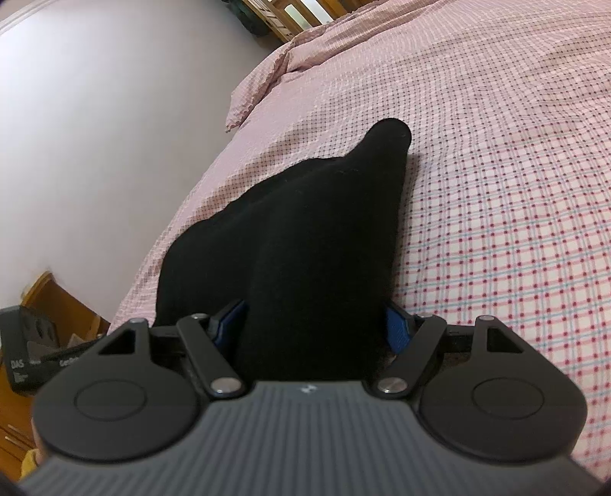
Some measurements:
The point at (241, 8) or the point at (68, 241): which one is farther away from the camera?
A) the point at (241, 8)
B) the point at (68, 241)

A

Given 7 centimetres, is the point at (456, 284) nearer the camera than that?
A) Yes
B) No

B

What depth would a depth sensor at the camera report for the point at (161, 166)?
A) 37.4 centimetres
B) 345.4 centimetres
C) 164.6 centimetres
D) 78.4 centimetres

C

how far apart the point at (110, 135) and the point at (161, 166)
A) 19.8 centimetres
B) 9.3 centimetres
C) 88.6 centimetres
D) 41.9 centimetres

D

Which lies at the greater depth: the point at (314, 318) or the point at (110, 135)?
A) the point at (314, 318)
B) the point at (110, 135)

B

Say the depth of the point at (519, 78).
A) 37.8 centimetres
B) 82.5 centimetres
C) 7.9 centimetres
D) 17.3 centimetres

D

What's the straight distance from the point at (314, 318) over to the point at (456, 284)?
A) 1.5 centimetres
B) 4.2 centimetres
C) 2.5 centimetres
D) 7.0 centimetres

D

